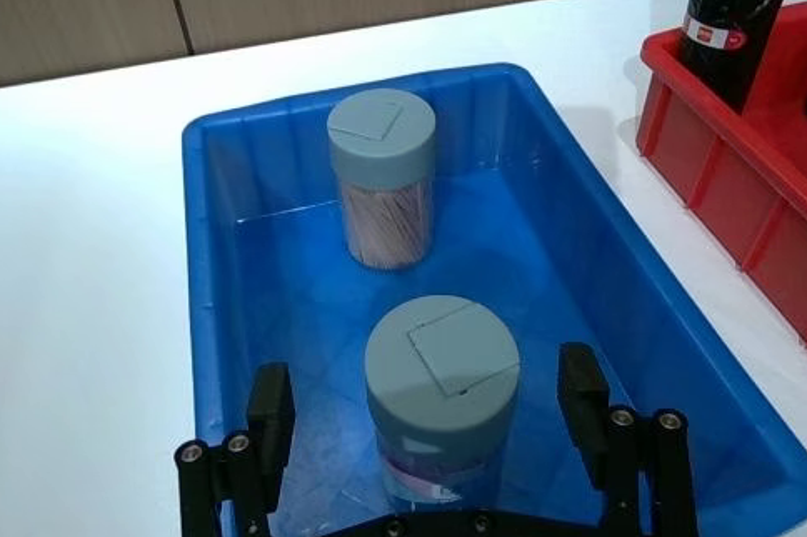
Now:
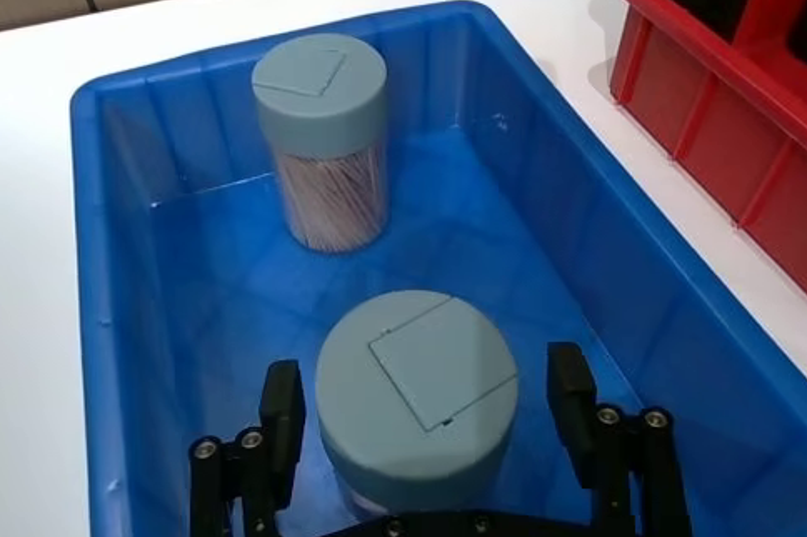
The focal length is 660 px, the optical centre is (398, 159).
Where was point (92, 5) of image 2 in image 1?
[191, 49]
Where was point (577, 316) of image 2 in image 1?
[588, 337]
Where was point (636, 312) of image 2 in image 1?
[632, 333]
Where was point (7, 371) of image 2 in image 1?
[117, 348]
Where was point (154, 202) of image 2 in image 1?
[240, 219]
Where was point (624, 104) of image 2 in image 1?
[647, 156]
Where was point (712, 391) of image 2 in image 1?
[687, 398]
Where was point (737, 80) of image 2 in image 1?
[737, 143]
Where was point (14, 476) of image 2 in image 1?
[121, 429]
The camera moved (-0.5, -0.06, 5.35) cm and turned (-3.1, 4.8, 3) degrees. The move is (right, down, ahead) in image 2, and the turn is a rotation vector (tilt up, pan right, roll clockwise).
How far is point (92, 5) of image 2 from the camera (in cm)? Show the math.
In image 1: (191, 49)
Lens distortion: small
With the camera's turn undone = (191, 49) rotated by (3.1, -4.8, -3) degrees = (119, 21)
Disparity in x = 119 - 92 = 27 px
Pixels from centre = 119 - 398 = -279 px
Depth = (focal length × move right - pixels from centre × move ahead) / disparity = (660 × (-0.5) - (-279) × 5.35) / 27 = (-330 - (-1492.65)) / 27 = 1162.65 / 27 = 43.1 cm
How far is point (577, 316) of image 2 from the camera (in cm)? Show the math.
In image 1: (588, 337)
Lens distortion: small
With the camera's turn undone = (588, 337) rotated by (3.1, -4.8, -3) degrees = (535, 288)
Disparity in x = 535 - 577 = -42 px
Pixels from centre = 535 - 398 = 137 px
Depth = (focal length × move right - pixels from centre × move ahead) / disparity = (660 × (-0.5) - 137 × 5.35) / (-42) = (-330 - 732.95) / (-42) = -1062.95 / (-42) = 25.3 cm
